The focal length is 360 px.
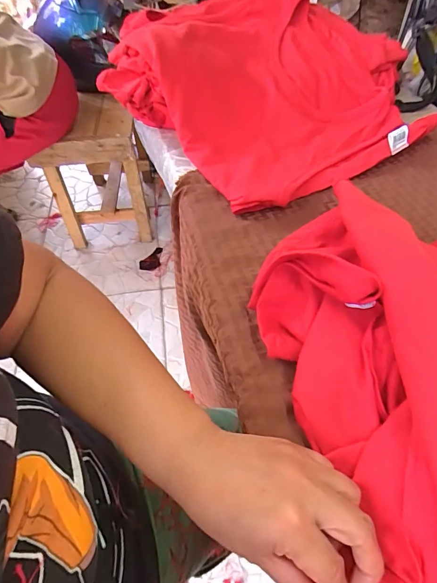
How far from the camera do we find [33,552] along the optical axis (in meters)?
0.191

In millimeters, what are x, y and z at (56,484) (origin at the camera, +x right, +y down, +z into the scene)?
(-96, 114, 218)

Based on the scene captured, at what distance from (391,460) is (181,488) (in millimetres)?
137

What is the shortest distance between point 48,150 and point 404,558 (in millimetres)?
1101

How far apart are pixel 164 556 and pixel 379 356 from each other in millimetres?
281

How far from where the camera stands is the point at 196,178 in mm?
481

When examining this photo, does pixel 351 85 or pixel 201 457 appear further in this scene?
pixel 351 85

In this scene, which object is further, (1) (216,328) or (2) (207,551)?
(2) (207,551)

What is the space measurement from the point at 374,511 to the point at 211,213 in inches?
13.49

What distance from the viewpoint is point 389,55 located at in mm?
599

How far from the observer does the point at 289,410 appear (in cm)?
29.3

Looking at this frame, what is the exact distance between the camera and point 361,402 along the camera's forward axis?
0.842 feet

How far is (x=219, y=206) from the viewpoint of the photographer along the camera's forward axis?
455mm

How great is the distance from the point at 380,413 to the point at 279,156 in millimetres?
391

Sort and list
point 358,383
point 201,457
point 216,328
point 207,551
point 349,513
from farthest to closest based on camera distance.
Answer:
point 207,551
point 216,328
point 358,383
point 201,457
point 349,513

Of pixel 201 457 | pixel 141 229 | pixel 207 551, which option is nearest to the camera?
pixel 201 457

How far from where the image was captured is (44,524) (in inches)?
7.92

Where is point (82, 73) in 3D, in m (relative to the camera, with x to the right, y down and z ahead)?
(-0.405, -0.652, 1.059)

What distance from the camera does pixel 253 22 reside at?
0.618 m

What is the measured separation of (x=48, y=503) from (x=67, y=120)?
1.040 m

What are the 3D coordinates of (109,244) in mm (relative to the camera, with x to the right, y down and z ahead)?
(-416, -183, 1372)

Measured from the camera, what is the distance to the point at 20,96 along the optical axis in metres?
0.799

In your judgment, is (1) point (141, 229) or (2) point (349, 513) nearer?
(2) point (349, 513)
